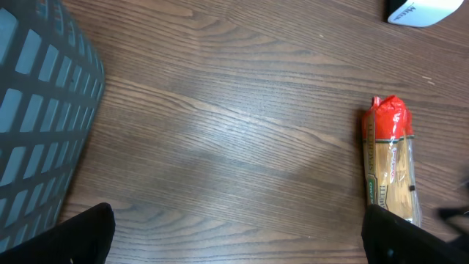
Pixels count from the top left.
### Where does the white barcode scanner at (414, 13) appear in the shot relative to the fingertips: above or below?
above

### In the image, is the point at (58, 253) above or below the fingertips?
below

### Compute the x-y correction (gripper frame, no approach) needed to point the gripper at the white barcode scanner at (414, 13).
27.9 centimeters right / 7.7 centimeters up

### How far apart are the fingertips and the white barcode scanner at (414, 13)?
44.8 centimeters

